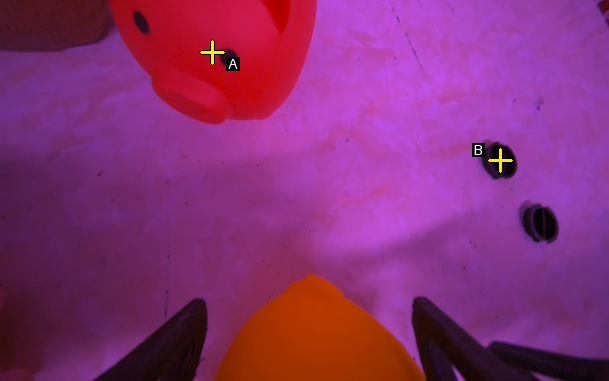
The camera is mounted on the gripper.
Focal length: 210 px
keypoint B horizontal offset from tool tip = Right by 190 mm.
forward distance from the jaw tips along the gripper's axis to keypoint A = 46 mm.
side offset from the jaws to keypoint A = Left by 42 mm.
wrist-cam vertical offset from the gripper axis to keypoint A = Up by 95 mm.
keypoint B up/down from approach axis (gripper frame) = Up by 15 mm.
